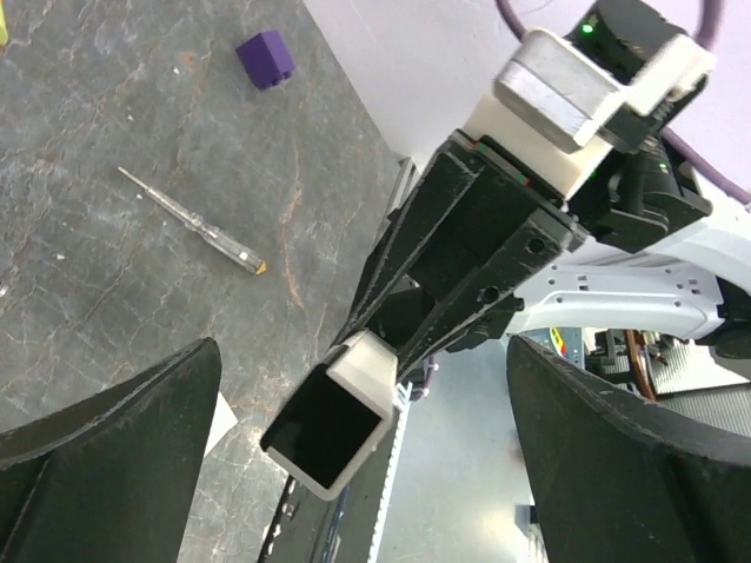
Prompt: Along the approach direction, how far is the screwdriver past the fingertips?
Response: 0.183 meters

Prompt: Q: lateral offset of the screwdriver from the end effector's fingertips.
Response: 0.105 meters left

